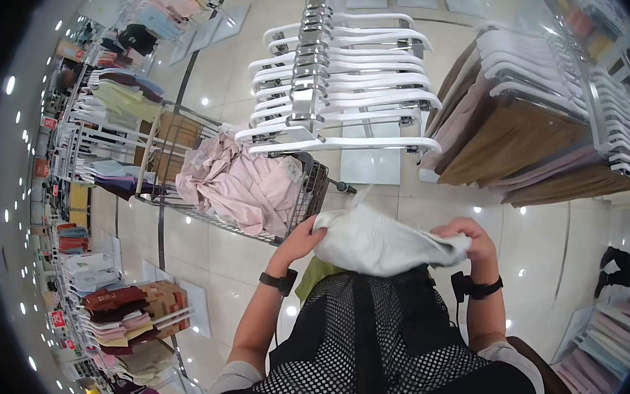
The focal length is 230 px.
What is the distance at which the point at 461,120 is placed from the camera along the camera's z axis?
0.510 metres

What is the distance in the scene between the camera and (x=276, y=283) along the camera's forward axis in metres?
0.476

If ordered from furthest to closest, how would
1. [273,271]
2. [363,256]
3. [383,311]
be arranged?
[273,271] > [363,256] > [383,311]

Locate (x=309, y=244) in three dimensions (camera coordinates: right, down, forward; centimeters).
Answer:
(-1.4, 11.4, 53.7)

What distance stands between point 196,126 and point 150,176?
27.47 inches

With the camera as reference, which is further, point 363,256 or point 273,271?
point 273,271

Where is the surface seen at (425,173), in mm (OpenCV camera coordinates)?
(725, -152, 1365)

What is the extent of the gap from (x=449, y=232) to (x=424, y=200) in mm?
1327

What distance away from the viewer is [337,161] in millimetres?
1536

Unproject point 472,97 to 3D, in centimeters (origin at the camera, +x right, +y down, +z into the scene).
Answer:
(35.8, -23.2, 39.3)

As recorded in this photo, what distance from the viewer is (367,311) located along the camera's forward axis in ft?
1.059

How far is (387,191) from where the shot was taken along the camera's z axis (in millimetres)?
1445

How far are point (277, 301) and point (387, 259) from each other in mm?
259

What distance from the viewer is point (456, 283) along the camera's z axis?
0.396 meters

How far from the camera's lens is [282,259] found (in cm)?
50.1

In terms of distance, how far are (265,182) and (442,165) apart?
802 mm

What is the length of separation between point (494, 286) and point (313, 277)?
0.496 meters

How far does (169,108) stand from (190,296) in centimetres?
174.0

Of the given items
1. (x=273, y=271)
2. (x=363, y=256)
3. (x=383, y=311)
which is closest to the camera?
(x=383, y=311)

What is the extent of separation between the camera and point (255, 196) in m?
0.858

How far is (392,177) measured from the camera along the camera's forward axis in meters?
1.417

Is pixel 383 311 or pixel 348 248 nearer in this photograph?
pixel 383 311
